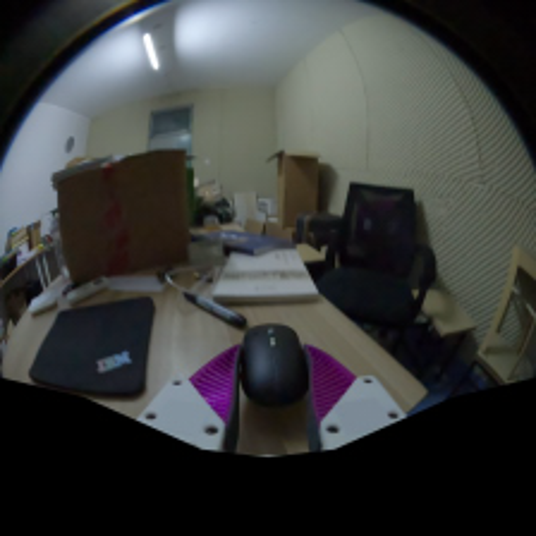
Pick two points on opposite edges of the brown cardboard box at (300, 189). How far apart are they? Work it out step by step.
Real size ~ 39.4 cm
Opposite edges: (278, 189), (317, 189)
Apparent size = 317 - 278 = 39 px
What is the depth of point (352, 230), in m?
1.21
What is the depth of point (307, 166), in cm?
190.4
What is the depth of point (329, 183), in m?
2.02
